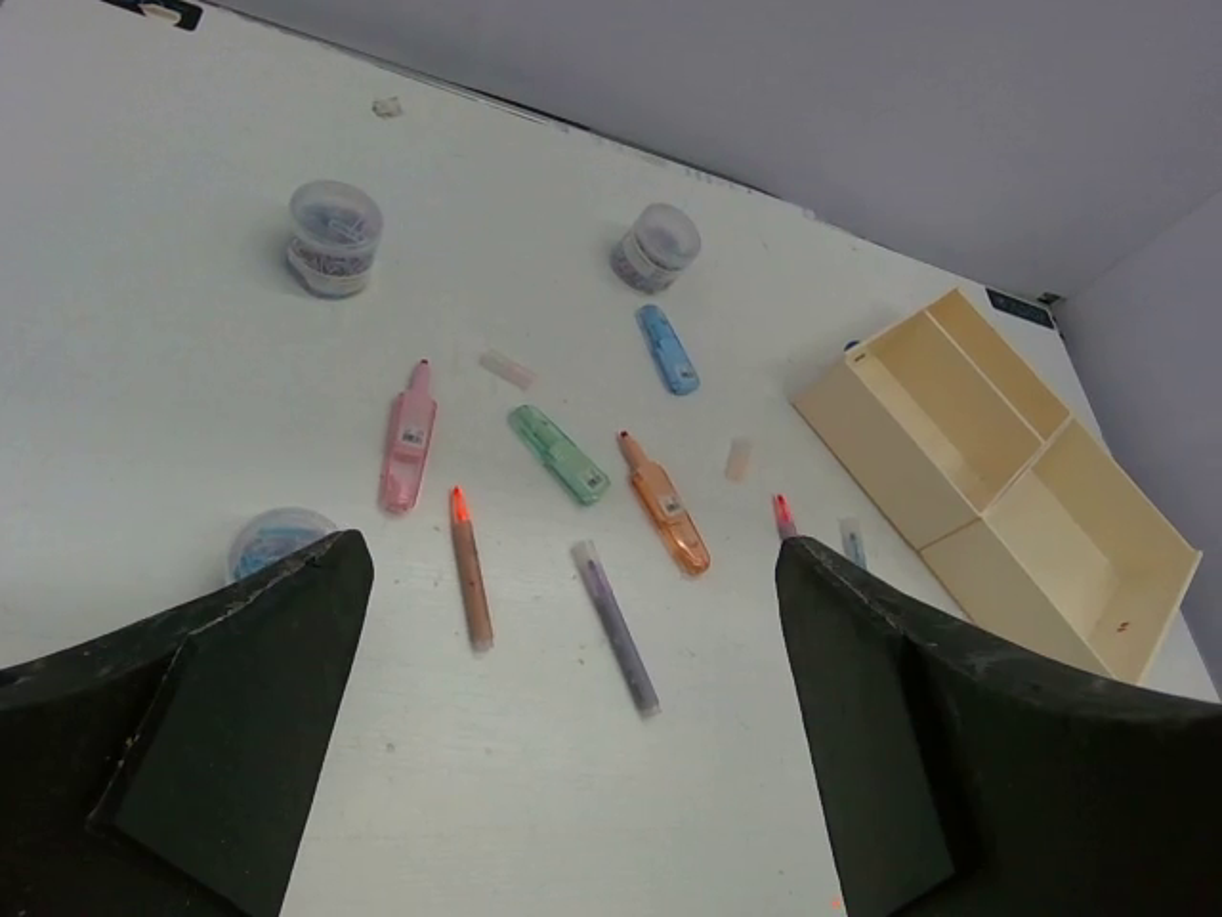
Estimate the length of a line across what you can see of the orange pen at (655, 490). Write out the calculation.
True size ≈ 11.6 cm
Endpoints: (624, 433), (700, 572)
Size in pixels = √((700 − 624)² + (572 − 433)²) = 158 px
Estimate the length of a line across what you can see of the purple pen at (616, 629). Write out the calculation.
True size ≈ 11.8 cm
Endpoints: (579, 543), (652, 713)
Size in pixels = √((652 − 579)² + (713 − 543)²) = 185 px
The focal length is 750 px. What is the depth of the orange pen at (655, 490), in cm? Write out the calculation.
Distance = focal length × true size ÷ size in pixels = 750 × 11.6 ÷ 158 = 55.1 cm
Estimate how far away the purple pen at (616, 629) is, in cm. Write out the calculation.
Distance = focal length × true size ÷ size in pixels = 750 × 11.8 ÷ 185 = 47.8 cm
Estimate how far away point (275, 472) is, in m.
0.446
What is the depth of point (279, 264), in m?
0.516
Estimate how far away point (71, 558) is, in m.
0.381
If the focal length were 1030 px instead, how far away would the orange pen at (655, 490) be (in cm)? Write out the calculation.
Distance = focal length × true size ÷ size in pixels = 1030 × 11.6 ÷ 158 = 75.6 cm
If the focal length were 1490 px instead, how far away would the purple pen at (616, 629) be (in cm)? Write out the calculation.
Distance = focal length × true size ÷ size in pixels = 1490 × 11.8 ÷ 185 = 95.0 cm
